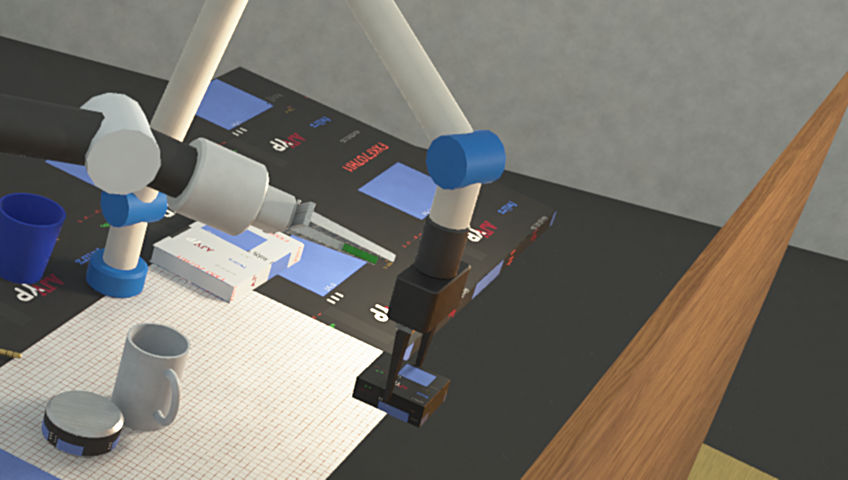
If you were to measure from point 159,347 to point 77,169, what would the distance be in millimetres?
562

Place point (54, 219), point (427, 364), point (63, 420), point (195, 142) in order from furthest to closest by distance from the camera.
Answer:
1. point (427, 364)
2. point (54, 219)
3. point (63, 420)
4. point (195, 142)

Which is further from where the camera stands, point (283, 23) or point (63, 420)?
point (283, 23)

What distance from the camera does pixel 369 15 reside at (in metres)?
1.900

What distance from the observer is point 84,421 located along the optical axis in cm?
196.0

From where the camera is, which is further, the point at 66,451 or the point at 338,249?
the point at 66,451

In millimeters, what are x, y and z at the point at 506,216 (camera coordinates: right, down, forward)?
(128, -37, 2824)

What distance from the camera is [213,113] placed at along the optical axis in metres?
2.847

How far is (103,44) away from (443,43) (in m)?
0.975

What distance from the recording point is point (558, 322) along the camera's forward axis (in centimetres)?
462.1

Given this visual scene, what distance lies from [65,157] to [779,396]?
327.7cm

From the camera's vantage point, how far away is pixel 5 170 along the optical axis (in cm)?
448.4

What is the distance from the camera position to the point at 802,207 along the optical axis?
2.721 meters

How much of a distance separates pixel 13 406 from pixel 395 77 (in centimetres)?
56.5

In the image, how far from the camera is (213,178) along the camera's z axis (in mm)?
1656

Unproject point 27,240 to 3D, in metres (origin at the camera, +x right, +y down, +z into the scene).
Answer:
(-0.481, 0.001, 2.200)

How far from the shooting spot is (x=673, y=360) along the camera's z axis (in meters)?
1.934
